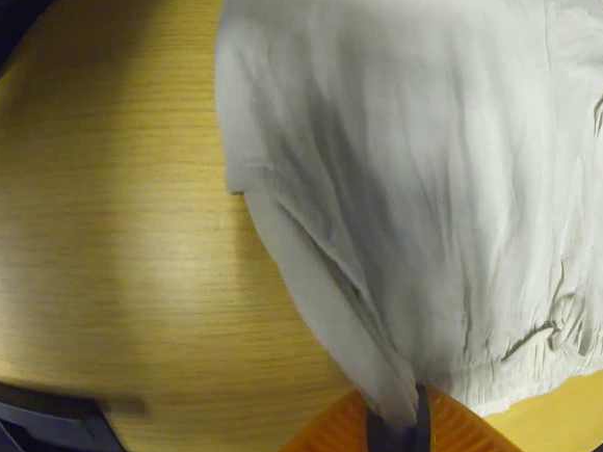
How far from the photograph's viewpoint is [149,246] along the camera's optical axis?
0.119 meters

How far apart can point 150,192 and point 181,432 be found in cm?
11.6

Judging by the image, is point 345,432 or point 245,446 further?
point 245,446

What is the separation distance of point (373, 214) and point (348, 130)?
38mm

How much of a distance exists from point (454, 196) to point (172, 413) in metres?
0.164

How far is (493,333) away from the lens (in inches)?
5.25

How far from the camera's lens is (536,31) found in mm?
142

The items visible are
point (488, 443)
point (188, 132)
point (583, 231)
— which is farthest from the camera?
point (583, 231)

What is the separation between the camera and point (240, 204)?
121 mm

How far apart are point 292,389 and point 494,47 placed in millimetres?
218

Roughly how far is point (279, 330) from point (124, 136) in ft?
0.356

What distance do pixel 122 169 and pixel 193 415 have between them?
4.58 inches

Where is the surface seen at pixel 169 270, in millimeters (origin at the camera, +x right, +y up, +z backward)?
(-51, -18, -120)

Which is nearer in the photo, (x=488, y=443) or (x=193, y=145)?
(x=488, y=443)

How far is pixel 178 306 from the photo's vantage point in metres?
0.121

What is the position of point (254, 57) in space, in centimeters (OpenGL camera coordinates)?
(-2.3, 7.4, -11.5)

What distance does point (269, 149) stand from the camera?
11.5 centimetres

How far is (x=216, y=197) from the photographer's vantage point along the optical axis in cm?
12.0

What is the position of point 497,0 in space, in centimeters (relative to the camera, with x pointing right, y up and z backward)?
(10.5, 16.7, -13.6)

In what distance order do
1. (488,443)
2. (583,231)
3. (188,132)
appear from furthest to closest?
(583,231) → (188,132) → (488,443)

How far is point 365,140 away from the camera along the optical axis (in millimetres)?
123

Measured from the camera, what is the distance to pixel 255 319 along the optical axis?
125 mm
